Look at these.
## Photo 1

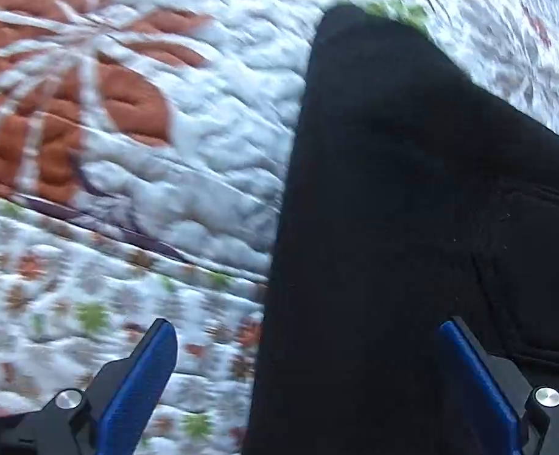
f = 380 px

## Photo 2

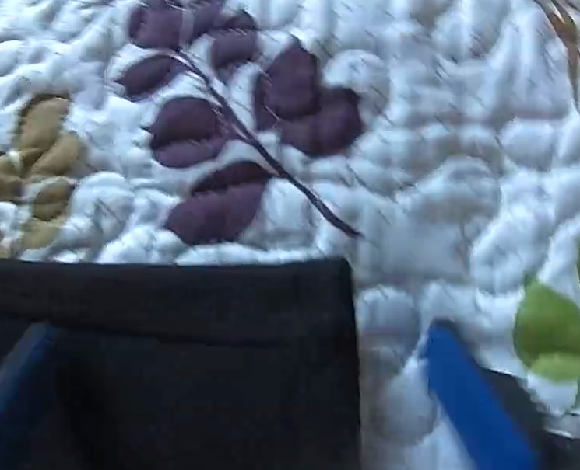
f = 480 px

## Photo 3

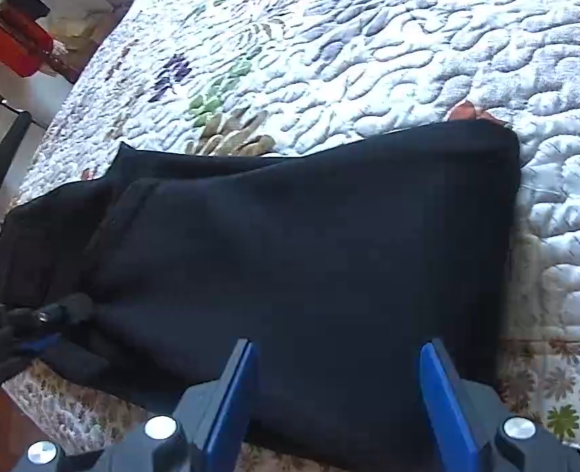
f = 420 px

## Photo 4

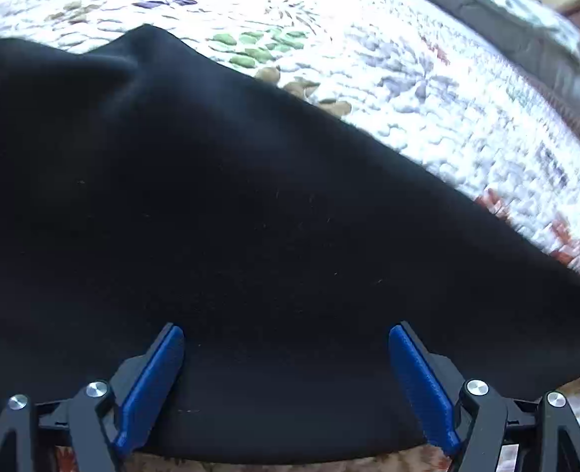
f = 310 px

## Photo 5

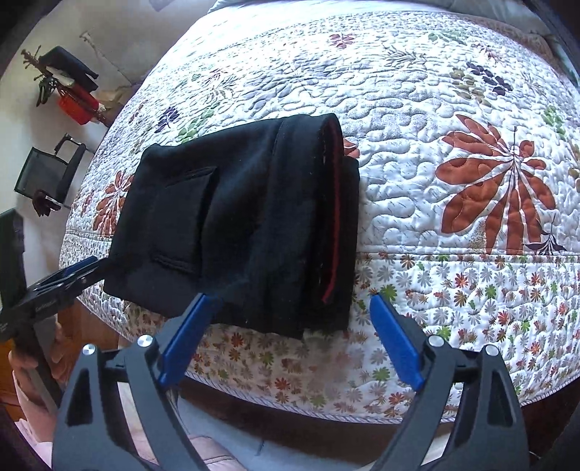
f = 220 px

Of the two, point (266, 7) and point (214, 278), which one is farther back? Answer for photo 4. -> point (266, 7)
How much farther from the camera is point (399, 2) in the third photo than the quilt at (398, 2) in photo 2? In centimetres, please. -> 15.0 cm
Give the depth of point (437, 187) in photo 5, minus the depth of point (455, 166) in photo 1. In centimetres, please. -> -4.0 cm
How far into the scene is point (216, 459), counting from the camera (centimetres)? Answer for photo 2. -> 10.5 cm
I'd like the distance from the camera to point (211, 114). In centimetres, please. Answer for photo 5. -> 31.1 cm
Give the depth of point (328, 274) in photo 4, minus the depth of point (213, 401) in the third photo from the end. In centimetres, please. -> 5.1 cm
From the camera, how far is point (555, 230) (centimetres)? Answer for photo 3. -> 15.7 cm
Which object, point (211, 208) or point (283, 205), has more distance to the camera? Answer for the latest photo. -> point (211, 208)
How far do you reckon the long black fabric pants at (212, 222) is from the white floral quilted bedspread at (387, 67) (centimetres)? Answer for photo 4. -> 25.3 cm
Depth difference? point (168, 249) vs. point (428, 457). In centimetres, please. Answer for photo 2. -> 2.1 cm
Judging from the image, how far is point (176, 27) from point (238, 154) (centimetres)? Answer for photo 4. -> 16.2 cm
